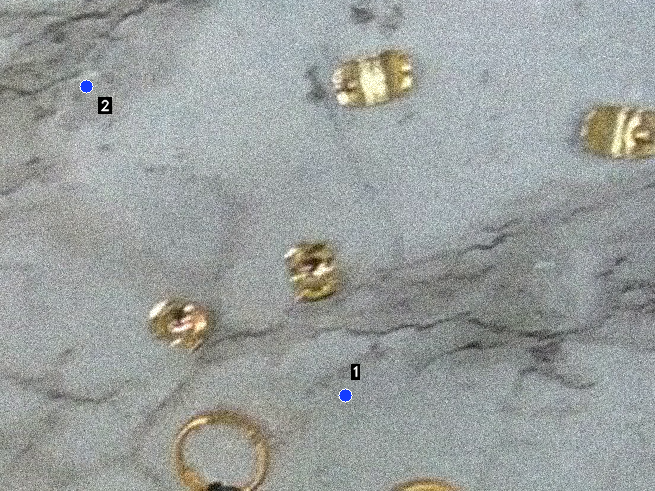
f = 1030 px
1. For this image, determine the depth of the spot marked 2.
22.4 centimetres
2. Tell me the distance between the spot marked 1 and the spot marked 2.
8.8 centimetres
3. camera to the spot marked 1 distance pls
22.9 centimetres
